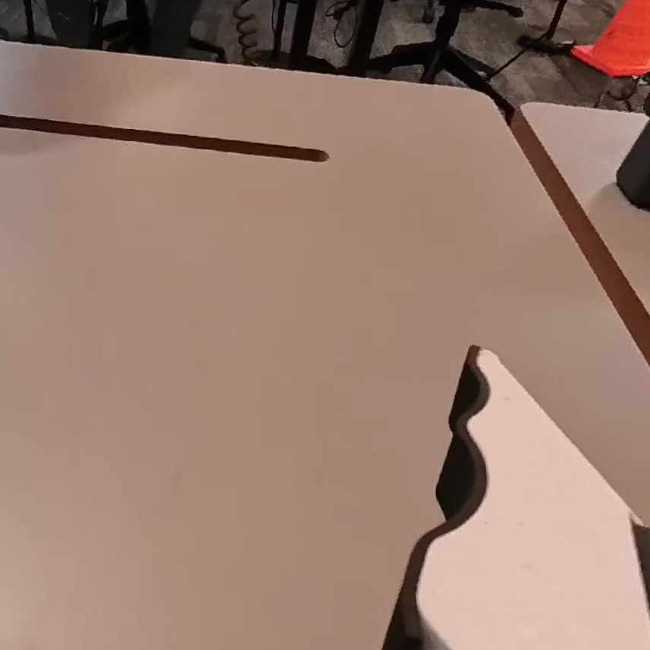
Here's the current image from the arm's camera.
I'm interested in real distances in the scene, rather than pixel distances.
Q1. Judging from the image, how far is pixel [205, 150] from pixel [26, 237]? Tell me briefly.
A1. Just about 16.6 centimeters.

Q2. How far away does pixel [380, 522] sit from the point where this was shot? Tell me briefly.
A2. 24.5 centimeters or so.

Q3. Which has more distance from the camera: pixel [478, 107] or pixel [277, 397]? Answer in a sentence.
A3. That would be pixel [478, 107].

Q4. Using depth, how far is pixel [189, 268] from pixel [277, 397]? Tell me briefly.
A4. About 10.4 centimeters apart.

